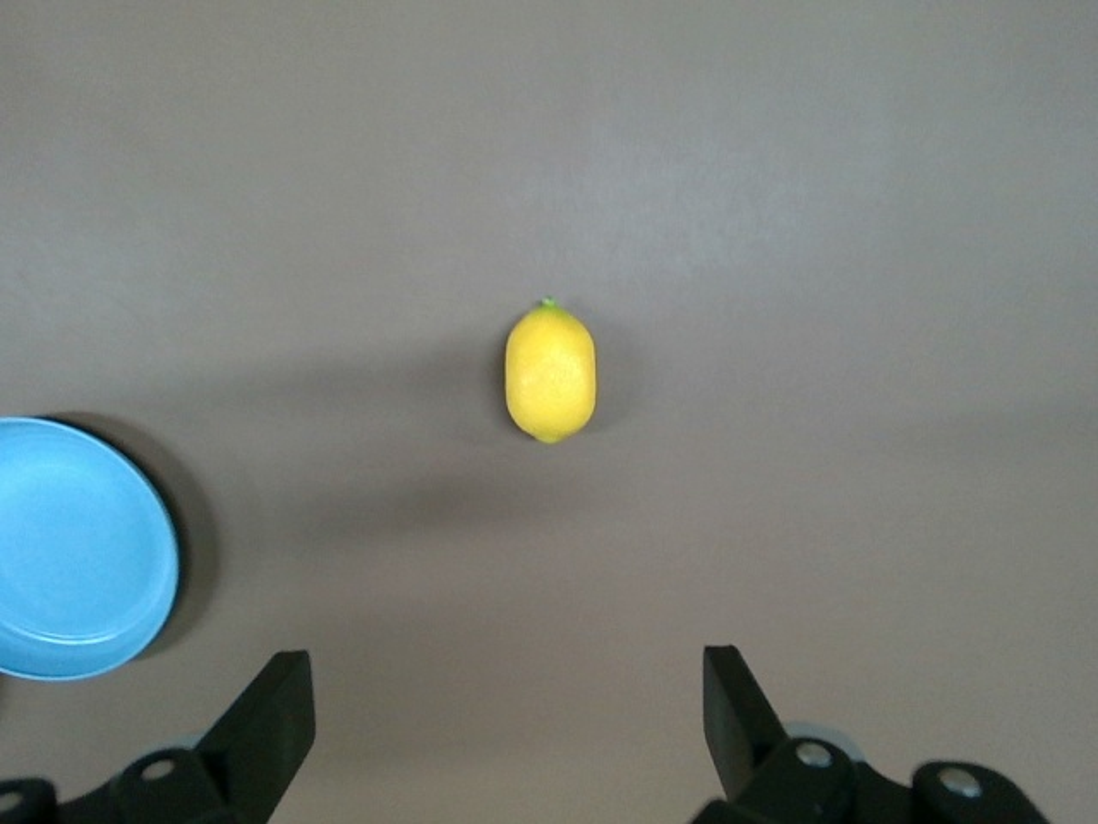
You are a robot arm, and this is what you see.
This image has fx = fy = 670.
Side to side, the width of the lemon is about 5.6 centimeters.
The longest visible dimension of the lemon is 9.2 centimeters.
